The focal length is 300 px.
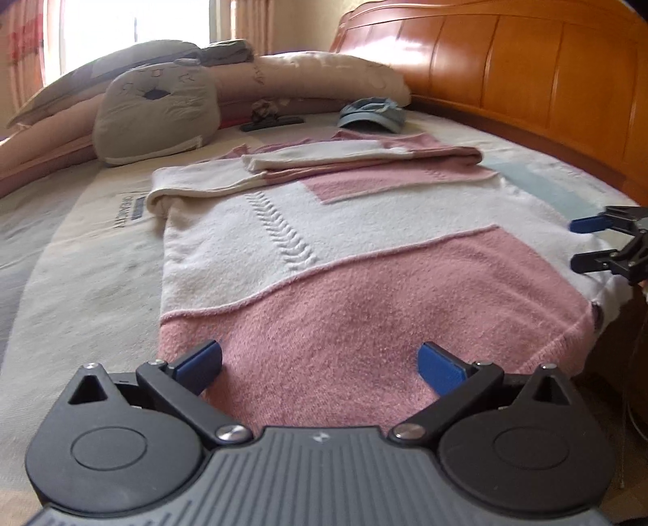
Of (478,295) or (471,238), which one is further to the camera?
(471,238)

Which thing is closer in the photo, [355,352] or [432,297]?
[355,352]

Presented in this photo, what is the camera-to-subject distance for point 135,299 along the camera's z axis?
0.18 meters

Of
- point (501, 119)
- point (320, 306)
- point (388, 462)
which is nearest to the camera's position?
point (388, 462)

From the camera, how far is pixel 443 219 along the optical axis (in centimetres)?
26.0

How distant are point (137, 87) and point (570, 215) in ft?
2.93

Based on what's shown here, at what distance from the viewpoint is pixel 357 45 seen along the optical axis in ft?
4.19

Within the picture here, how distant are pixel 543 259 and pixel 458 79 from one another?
95.6 centimetres

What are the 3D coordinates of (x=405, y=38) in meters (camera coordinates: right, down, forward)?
(0.371, -1.028, 0.980)

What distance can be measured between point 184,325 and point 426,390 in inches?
5.20

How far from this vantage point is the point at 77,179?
465 millimetres

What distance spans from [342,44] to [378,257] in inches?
70.37

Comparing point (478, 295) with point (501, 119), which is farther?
point (501, 119)

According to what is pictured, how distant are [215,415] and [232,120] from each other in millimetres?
864

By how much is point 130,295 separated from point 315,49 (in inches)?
95.95

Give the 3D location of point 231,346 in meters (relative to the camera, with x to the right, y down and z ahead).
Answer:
(-0.046, 0.038, 0.149)

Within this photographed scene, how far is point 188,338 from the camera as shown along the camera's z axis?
150 mm

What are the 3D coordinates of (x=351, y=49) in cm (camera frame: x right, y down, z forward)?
(16.9, -124.1, 132.4)

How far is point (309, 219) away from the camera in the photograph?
257mm

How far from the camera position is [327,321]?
6.28 inches

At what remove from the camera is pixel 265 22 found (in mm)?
1756

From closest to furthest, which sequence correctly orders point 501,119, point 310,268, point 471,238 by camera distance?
point 310,268 → point 471,238 → point 501,119

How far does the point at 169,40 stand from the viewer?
2.065 feet
